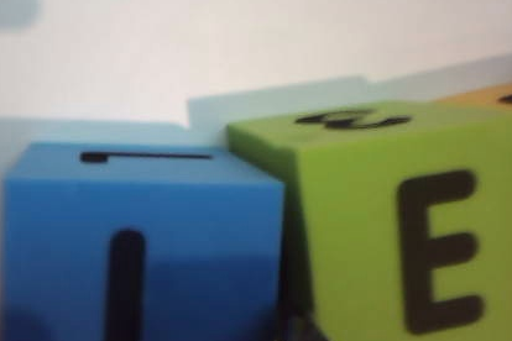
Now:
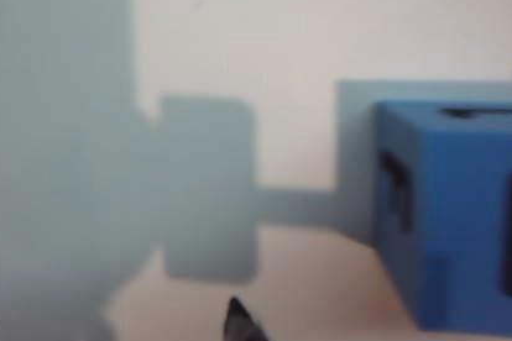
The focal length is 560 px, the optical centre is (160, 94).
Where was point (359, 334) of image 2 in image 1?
out of view
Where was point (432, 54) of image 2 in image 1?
[96, 82]
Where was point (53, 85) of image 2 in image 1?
out of view
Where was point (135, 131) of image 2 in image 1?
out of view
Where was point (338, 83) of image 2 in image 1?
out of view
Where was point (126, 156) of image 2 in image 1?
out of view
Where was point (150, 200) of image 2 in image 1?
out of view
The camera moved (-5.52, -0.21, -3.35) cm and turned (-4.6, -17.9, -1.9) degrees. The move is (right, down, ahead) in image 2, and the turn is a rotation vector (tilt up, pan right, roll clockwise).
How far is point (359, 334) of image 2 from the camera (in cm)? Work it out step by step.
Match in image 1: out of view, so can't triangulate
Depth by eye ≈ 18.8 cm
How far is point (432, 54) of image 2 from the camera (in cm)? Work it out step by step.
Match in image 1: (96, 82)
Lens distortion: small
Without the rotation = (96, 82) rotated by (4.6, 17.9, 1.9) degrees = (274, 37)
Disparity in x = 274 - 432 = -158 px
Pixels from centre = 274 - 160 = 114 px
Depth = (focal length × move right - pixels from centre × move ahead) / disparity = (560 × (-5.52) - 114 × (-3.35)) / (-158) = (-3091.2 - (-381.9)) / (-158) = -2709.3 / (-158) = 17.1 cm
